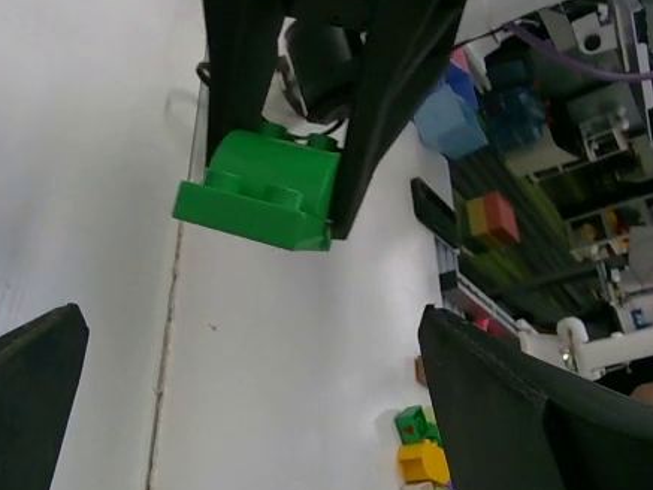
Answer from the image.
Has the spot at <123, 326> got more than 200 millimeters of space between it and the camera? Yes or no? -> yes
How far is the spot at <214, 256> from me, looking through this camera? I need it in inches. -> ~19 inches
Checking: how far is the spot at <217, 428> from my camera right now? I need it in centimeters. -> ~44 centimeters
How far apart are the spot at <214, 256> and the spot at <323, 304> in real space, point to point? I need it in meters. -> ~0.16 meters
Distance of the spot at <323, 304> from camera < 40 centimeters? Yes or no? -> no
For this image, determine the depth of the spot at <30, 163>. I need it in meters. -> ~0.37 meters
